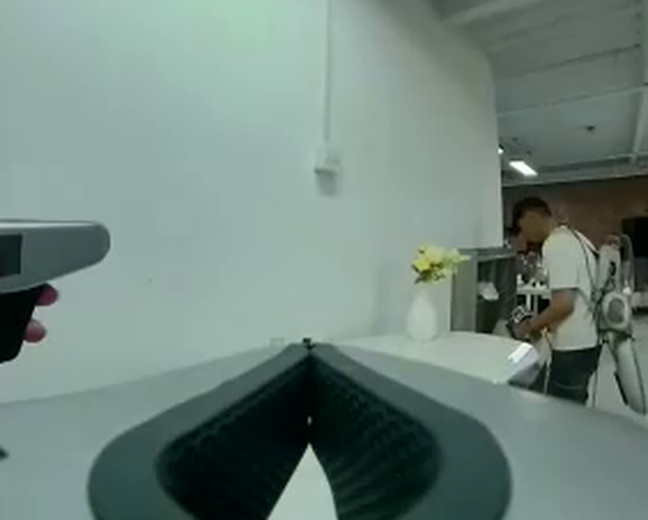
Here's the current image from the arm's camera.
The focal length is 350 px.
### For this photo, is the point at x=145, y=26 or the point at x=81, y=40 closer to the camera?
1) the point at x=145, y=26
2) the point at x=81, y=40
2) the point at x=81, y=40

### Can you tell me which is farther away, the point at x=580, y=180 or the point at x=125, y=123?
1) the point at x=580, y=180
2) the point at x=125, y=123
1) the point at x=580, y=180

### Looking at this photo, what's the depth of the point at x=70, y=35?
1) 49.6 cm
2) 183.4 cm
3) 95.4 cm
1) 49.6 cm

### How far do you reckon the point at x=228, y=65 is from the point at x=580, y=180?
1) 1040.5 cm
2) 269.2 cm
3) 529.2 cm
3) 529.2 cm

